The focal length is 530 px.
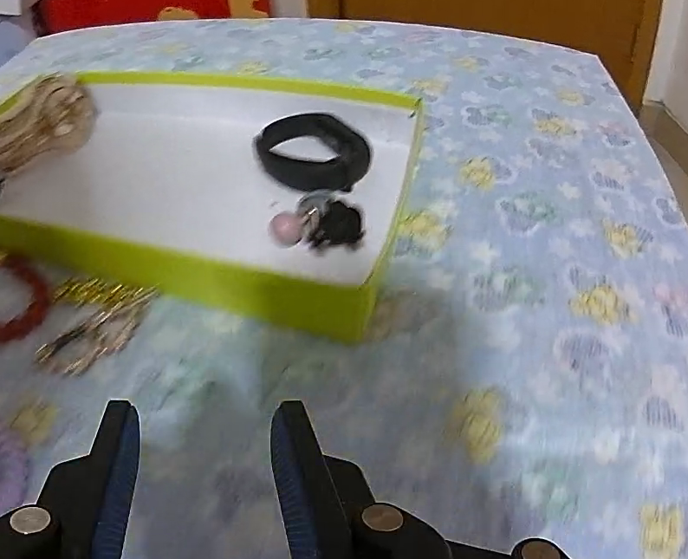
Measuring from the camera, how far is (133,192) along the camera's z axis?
27.5 cm

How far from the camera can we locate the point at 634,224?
10.68 inches

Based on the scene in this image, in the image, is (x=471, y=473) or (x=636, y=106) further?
(x=636, y=106)

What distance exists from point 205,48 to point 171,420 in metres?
0.347

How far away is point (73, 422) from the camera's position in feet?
0.589

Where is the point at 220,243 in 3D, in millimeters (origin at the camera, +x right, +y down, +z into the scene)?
(-58, -17, 248)

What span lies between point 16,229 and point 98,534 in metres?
0.199

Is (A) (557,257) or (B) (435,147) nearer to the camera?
(A) (557,257)

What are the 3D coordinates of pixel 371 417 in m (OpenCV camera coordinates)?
(0.011, 0.049, 0.191)

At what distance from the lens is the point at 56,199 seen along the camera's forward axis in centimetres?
27.2

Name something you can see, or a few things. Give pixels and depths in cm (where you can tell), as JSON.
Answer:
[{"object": "black band", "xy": [312, 149]}, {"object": "lime-green tray", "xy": [136, 257], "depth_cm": 20.8}, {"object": "cloth", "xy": [593, 309], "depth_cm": 22.9}]

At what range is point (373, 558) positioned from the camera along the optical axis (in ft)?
0.245

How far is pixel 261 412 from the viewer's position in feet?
0.623

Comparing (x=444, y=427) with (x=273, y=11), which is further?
(x=273, y=11)

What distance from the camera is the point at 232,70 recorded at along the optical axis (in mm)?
385

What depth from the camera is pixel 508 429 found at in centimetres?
18.8

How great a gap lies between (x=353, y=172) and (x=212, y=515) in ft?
0.591

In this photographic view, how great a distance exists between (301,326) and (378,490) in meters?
0.072
